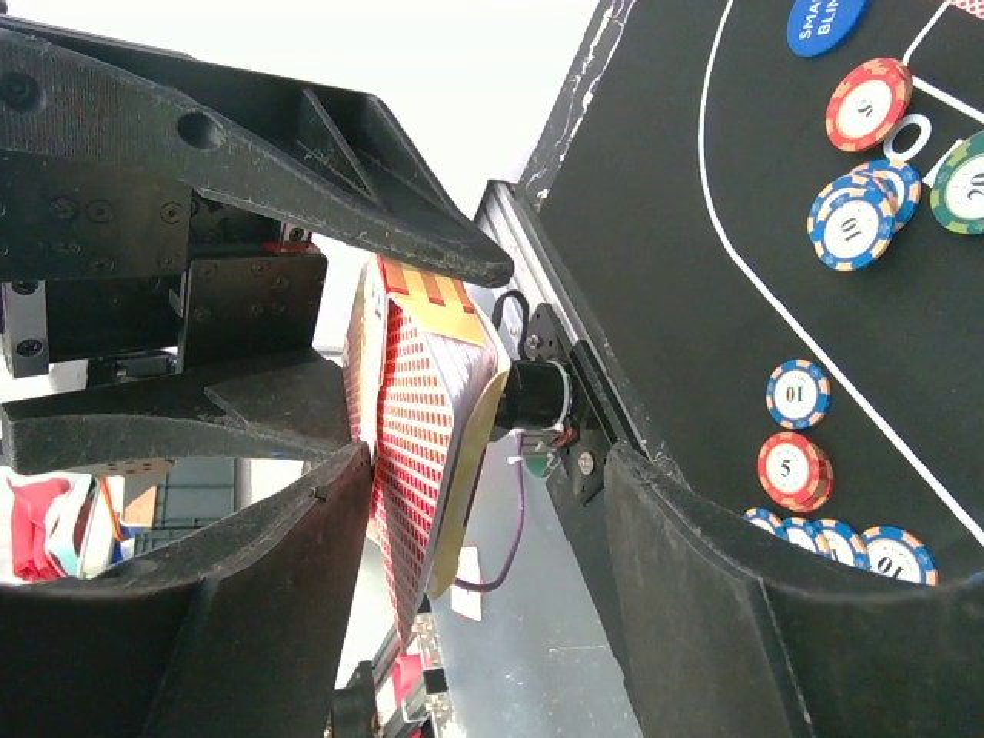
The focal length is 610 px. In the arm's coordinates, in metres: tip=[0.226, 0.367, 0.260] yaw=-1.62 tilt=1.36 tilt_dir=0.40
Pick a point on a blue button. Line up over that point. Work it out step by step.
Blue button: at (818, 26)
Going straight down, the gripper lands at: (486, 455)
Gap right in the image ≈ -0.045 m (measured in the arm's xy plane; from this camera angle, the point appears right of the landing spot)
Gap up in the image ≈ 0.254 m
Image right, in the arm's axes = (cos(yaw), sin(yaw)) = (cos(-1.62), sin(-1.62)) = (-0.049, -0.999)
Image up, in the arm's axes = (-sin(yaw), cos(yaw)) = (0.999, -0.049)
Move = gap right × image right + gap up × image up = -0.045 × (-0.049, -0.999) + 0.254 × (0.999, -0.049) = (0.256, 0.033) m
Target = tip + move = (0.226, 0.367) + (0.256, 0.033) = (0.482, 0.400) m
Length of the move = √(0.256² + 0.033²) = 0.258 m
Already lined up (within 0.02 m)? 0.258 ≥ 0.02, so no
